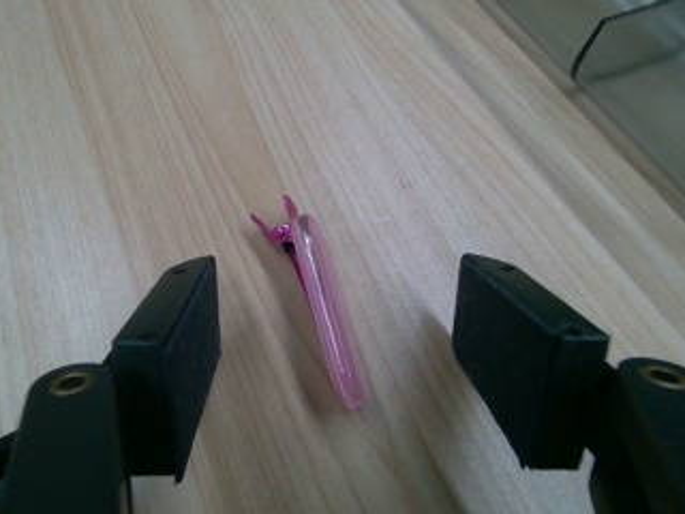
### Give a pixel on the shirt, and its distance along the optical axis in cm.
not found

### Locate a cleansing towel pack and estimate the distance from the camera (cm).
not in this picture

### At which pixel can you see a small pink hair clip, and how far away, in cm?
(324, 309), 10.8 centimeters

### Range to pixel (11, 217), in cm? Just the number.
11.5

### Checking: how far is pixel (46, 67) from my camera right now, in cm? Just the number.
14.0

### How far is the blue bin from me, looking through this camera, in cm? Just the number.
blue bin not visible

